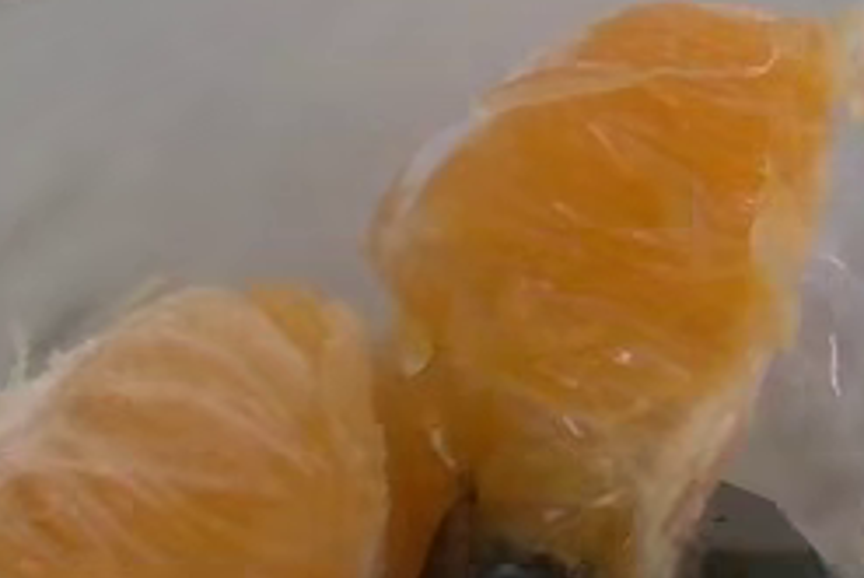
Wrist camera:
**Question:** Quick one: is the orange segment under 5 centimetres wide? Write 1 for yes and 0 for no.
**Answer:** 1

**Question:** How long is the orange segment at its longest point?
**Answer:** approx. 3.5 centimetres

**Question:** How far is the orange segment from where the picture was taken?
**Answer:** approx. 8.0 centimetres

